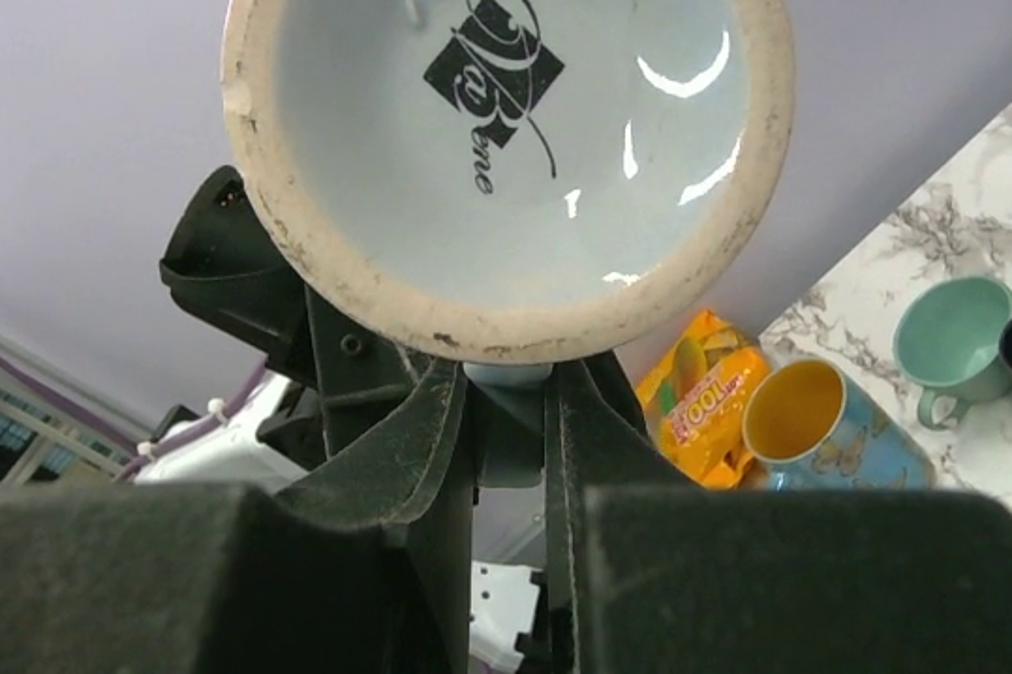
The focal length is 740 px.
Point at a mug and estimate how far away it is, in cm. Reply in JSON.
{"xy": [860, 444], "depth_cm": 49.1}
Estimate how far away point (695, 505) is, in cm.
3.4
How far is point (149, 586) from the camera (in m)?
0.032
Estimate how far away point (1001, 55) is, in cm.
72.6
